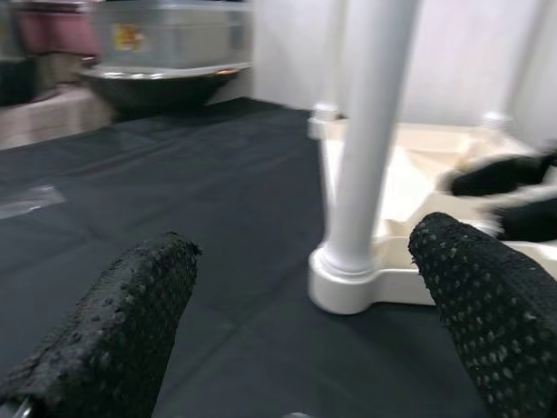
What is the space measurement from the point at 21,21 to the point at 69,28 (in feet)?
0.28

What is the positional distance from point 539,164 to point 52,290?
1.137 feet

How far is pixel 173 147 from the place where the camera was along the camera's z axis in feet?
1.92

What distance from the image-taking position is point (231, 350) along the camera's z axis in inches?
8.97

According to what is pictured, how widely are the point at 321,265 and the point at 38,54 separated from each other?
2.820 ft

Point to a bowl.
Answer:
[162, 90]

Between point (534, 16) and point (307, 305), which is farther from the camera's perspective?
point (534, 16)

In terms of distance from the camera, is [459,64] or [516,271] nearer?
[516,271]

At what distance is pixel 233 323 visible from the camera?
0.817 feet

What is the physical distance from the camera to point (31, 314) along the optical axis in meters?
0.25

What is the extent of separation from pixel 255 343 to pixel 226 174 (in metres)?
0.30

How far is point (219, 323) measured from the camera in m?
0.25

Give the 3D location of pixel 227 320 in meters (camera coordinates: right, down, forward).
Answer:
(-0.035, 0.076, 0.250)

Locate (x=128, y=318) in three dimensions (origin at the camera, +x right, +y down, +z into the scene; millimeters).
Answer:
(-26, 19, 63)

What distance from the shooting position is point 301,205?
1.370 ft

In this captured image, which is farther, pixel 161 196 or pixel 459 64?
pixel 459 64

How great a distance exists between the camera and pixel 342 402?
201 mm

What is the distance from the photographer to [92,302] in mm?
65
